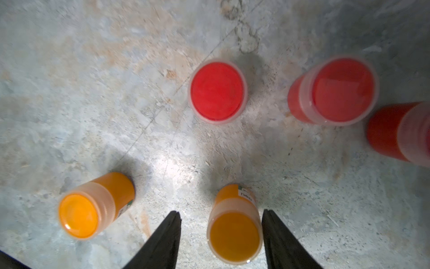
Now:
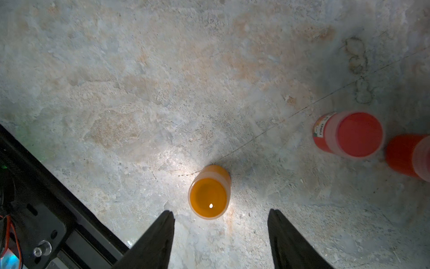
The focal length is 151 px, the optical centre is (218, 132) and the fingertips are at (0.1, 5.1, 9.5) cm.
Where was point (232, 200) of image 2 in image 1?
[141, 207]
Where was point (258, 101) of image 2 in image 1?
[136, 86]
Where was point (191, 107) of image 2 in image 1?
[70, 115]
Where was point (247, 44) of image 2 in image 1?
[106, 23]
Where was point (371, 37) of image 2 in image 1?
out of view
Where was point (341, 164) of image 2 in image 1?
[244, 132]
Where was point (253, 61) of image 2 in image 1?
[118, 41]
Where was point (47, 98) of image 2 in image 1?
out of view
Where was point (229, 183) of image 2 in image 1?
[132, 188]
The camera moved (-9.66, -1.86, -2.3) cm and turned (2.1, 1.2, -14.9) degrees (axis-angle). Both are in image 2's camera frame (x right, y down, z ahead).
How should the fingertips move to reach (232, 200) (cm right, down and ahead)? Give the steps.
Match in image 1: (141, 207)
Lens distortion: small
Corrected for the turn = (141, 207) rotated by (-2.1, -1.2, 14.9) degrees = (118, 191)
Disparity in x = 118 - 232 = -114 px
Pixels from centre = 118 - 218 = -100 px
Depth = (focal length * move right - pixels from centre * move ahead) / disparity = (151 * (-9.66) - (-100) * (-2.3)) / (-114) = (-1458.66 - 230) / (-114) = -1688.66 / (-114) = 14.8 cm
Right of the camera ~ 1.4 cm
Down from the camera ~ 6.2 cm
From the fingertips = (right, down, depth) - fingertips = (1.4, 6.2, 14.8) - (0.1, 5.1, 9.5) = (1.3, 1.1, 5.3) cm
Between the fingers? no
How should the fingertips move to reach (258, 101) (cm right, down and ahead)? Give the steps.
Match in image 1: (136, 86)
Lens distortion: small
Corrected for the turn = (136, 86) rotated by (-2.1, -1.2, 14.9) degrees = (147, 72)
Disparity in x = 147 - 258 = -111 px
Pixels from centre = 147 - 218 = -71 px
Depth = (focal length * move right - pixels from centre * move ahead) / disparity = (151 * (-9.66) - (-71) * (-2.3)) / (-111) = (-1458.66 - 163.3) / (-111) = -1621.96 / (-111) = 14.6 cm
Right of the camera = (x - centre x) * depth / focal length = (258 - 218) * 14.6 / 151 = 3.9 cm
Down from the camera = (y - centre y) * depth / focal length = (101 - 132) * 14.6 / 151 = -3.0 cm
From the fingertips = (right, down, depth) - fingertips = (3.9, -3.0, 14.6) - (0.1, 5.1, 9.5) = (3.8, -8.1, 5.1) cm
Between the fingers? no
